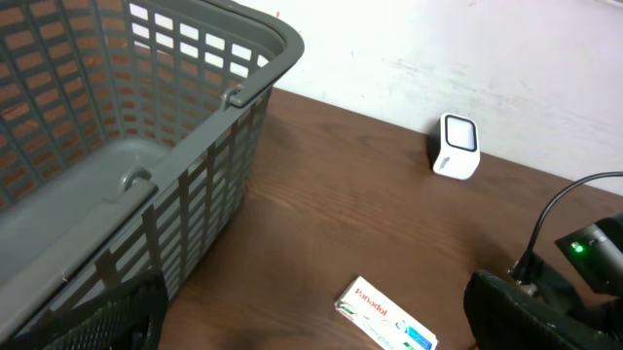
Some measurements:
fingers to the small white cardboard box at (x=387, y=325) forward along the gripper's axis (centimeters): 20.1
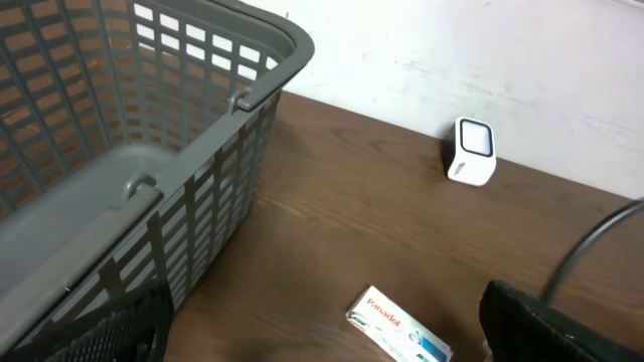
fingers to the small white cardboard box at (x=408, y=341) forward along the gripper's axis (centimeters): 19.6
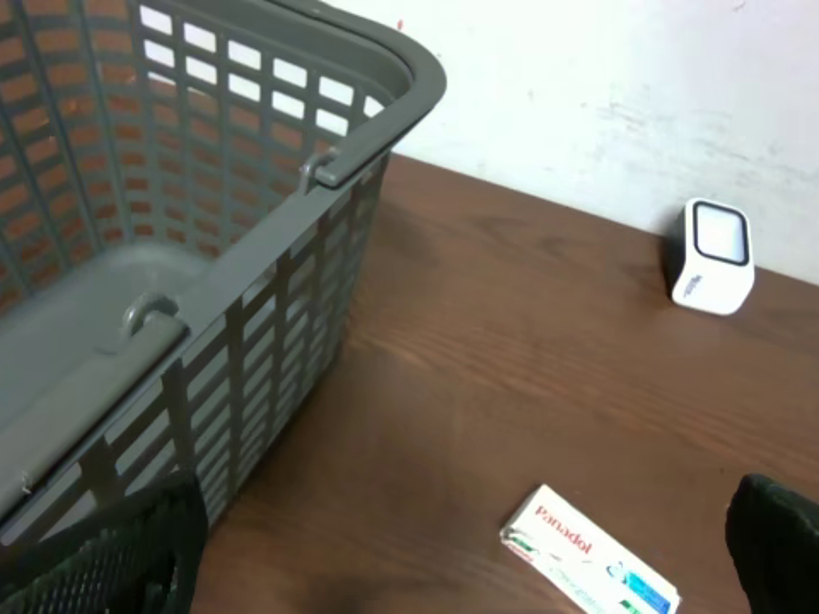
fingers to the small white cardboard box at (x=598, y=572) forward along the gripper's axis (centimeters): 20.0
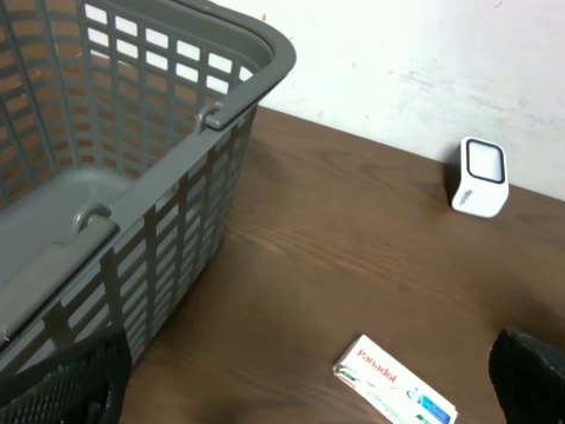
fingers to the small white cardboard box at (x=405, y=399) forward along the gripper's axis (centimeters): 19.6
